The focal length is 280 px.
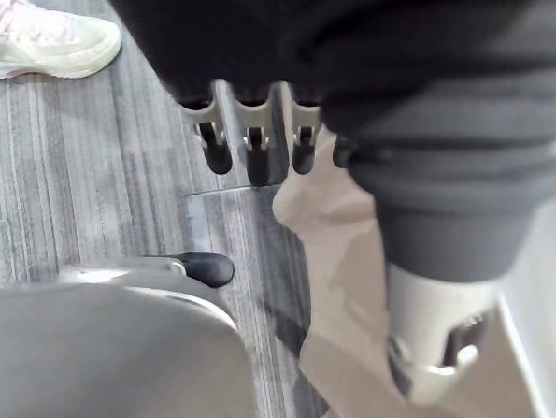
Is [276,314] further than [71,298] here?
Yes

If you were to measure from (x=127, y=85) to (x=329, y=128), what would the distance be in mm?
681

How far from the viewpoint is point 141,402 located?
8.5 centimetres

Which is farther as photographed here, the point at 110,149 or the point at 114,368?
the point at 110,149

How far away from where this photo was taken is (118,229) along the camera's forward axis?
56.5 cm

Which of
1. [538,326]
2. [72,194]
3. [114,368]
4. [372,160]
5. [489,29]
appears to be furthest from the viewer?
[72,194]

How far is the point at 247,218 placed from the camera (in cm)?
61.4

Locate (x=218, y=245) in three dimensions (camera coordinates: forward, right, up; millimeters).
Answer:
(593, -125, -77)

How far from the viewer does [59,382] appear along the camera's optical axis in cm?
7.0

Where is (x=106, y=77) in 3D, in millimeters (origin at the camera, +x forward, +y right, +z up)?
(606, -356, 274)

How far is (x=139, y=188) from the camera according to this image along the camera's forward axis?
1.917ft

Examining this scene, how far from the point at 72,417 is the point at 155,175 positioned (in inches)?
22.83

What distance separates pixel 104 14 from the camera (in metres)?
0.627

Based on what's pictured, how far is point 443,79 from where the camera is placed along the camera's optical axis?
47 millimetres

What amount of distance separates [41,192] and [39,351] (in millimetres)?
622

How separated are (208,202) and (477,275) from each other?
577mm

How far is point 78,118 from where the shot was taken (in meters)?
0.584

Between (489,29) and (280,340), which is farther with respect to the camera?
(280,340)

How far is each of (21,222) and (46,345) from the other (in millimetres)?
624

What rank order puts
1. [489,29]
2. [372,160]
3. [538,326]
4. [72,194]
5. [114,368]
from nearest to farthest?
1. [489,29]
2. [372,160]
3. [114,368]
4. [538,326]
5. [72,194]

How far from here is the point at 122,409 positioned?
77 millimetres

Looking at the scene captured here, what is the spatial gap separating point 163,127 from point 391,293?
2.082ft

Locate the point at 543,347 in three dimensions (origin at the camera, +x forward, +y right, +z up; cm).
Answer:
(11.4, 11.1, -5.8)
